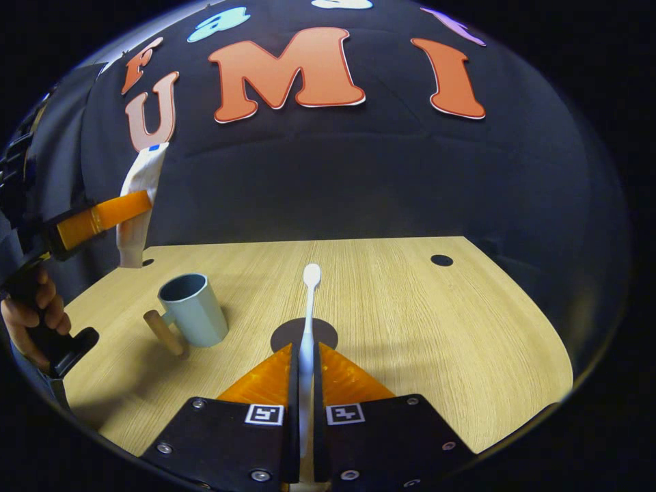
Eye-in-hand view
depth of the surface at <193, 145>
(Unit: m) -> 0.454 m
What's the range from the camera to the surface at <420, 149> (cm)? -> 43.0 cm
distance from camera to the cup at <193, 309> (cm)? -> 22.1 cm
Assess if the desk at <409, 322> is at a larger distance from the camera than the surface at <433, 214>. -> no
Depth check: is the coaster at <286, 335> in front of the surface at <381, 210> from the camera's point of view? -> yes
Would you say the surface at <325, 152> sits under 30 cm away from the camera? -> no
